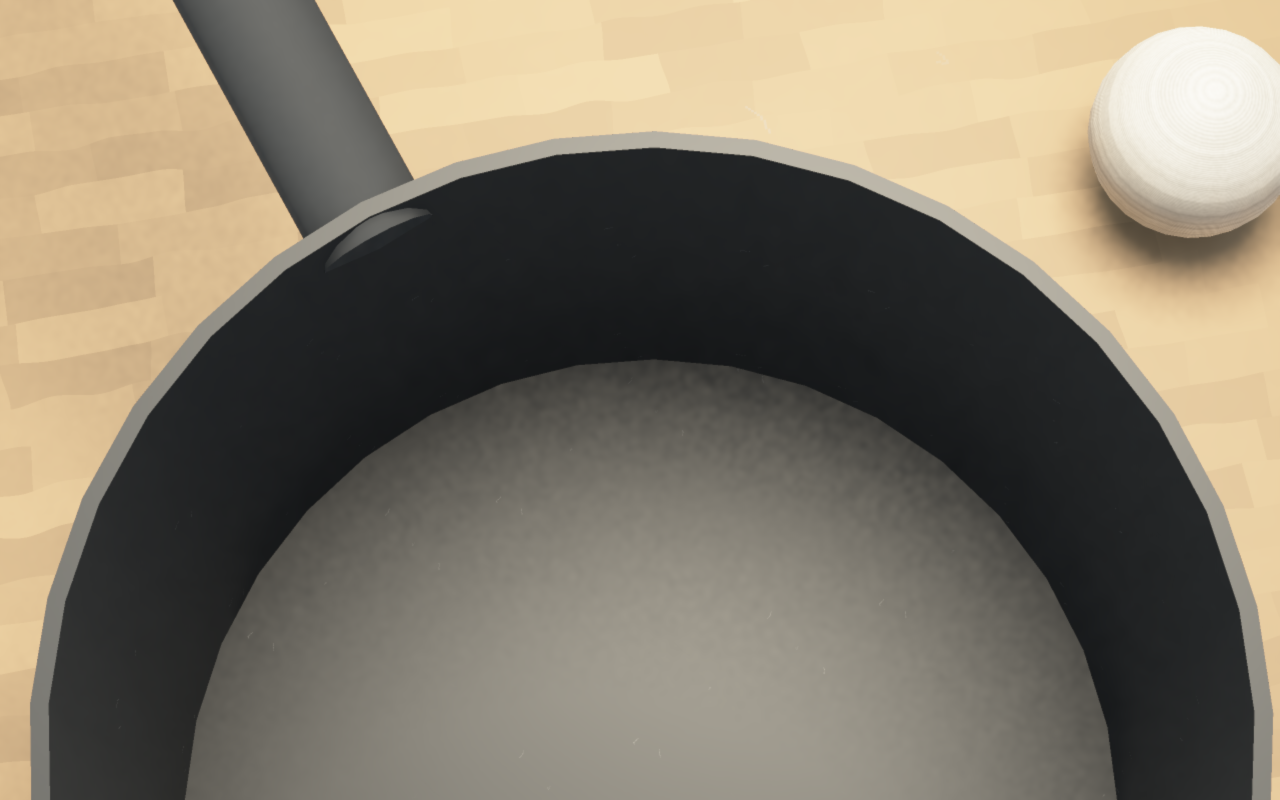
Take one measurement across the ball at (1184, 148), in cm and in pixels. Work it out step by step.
Real span: about 4.3 cm
Edges: (1184, 27), (1184, 236)
Span in the image = 236 - 27 = 209 px
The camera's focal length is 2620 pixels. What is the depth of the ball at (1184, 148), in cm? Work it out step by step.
Depth = focal length * real span / span in the image = 2620 * 4.3 / 209 = 53.9 cm
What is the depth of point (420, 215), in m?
0.451
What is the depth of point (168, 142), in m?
0.573
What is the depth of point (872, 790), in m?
0.528
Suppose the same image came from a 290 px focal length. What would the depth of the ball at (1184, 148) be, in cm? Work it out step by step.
Depth = focal length * real span / span in the image = 290 * 4.3 / 209 = 6.0 cm
